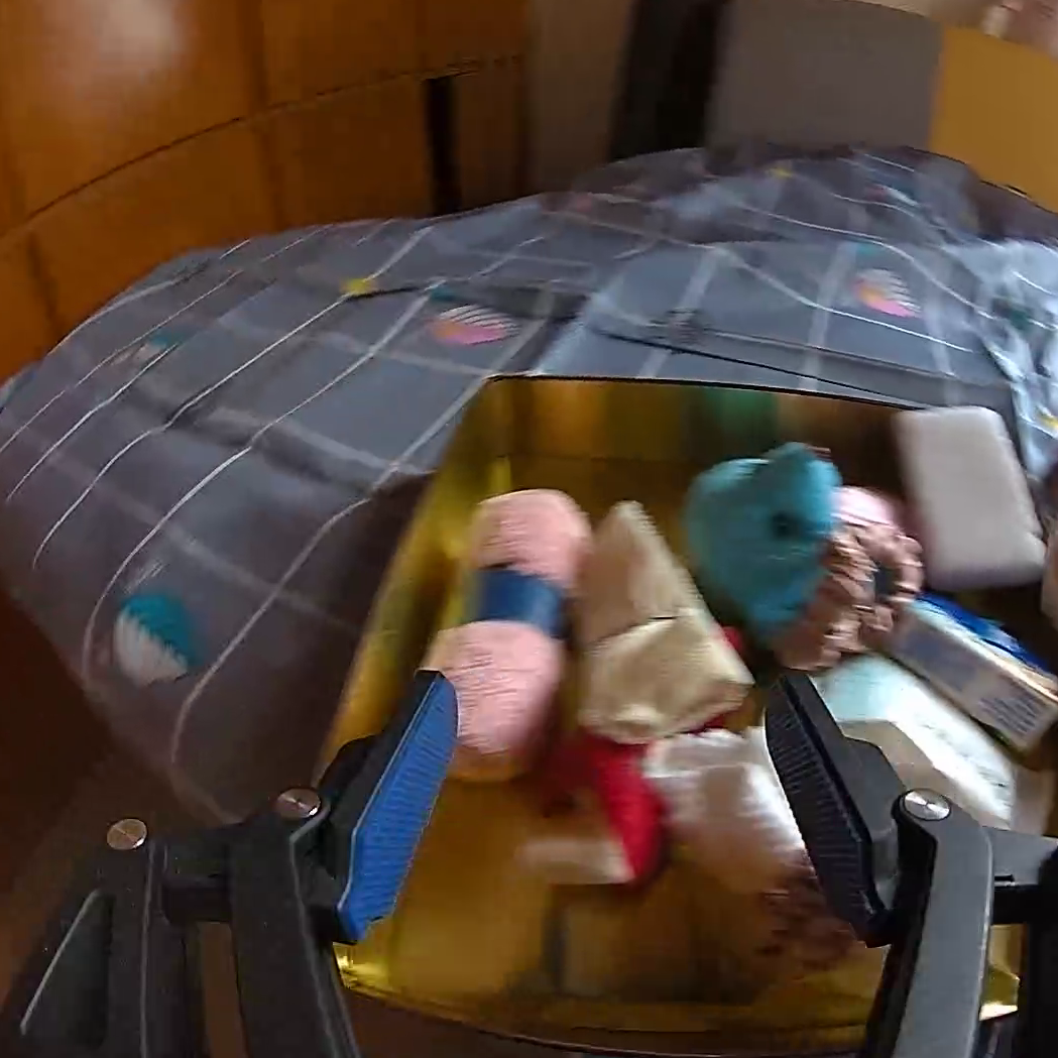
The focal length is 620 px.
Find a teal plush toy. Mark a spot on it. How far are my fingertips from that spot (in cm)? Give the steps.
Where the fingertips would meet: pixel (607, 675), depth ≈ 13.1 cm
Teal plush toy: pixel (760, 517), depth ≈ 23.4 cm
Ahead = object depth − fingertip depth = 23.4 − 13.1 = 10.3 cm
Right of the fingertips ≈ 5.9 cm
Down from the fingertips ≈ -3.3 cm
Total distance = √(ahead² + right² + down²) = √(10.3² + 5.9² + (-3.3)²) = 12.3 cm
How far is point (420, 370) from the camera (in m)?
0.411
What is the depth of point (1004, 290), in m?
0.529
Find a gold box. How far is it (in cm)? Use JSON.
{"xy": [603, 968], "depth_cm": 16.2}
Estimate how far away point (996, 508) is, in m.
0.240
